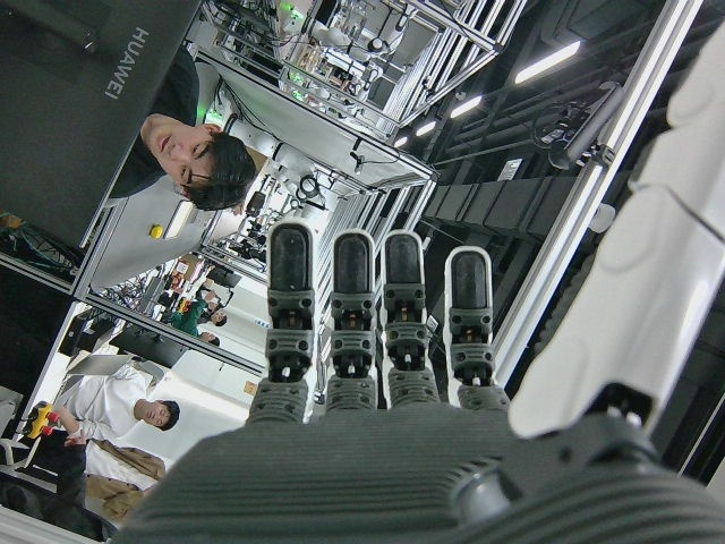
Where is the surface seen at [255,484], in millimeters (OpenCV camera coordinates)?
(-18, 35, 89)

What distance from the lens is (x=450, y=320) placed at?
0.21 metres

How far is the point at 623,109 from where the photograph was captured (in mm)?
653

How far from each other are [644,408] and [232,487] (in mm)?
67

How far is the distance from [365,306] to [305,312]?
28 mm

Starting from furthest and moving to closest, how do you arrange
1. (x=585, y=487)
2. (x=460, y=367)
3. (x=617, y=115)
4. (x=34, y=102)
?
(x=34, y=102) > (x=617, y=115) > (x=460, y=367) > (x=585, y=487)

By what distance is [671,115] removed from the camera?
93 millimetres

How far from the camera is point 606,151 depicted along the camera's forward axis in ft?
2.15

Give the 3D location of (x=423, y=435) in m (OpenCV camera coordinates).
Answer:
(0.011, 0.030, 0.098)

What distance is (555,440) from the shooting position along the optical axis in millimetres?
80

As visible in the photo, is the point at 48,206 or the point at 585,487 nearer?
the point at 585,487

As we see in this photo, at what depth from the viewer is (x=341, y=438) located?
0.10m

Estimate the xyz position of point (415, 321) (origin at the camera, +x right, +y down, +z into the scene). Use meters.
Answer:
(0.022, 0.019, 0.222)

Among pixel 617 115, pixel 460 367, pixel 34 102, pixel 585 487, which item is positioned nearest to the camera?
pixel 585 487

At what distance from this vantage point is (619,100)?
59.8 centimetres

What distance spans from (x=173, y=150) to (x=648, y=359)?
49.22 inches

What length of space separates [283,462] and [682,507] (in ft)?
0.20

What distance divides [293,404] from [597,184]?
24.03 inches

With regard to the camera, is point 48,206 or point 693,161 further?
point 48,206

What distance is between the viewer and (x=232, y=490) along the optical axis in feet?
0.29

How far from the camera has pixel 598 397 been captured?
79 mm

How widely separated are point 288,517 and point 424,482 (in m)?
0.02

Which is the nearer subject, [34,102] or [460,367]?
[460,367]
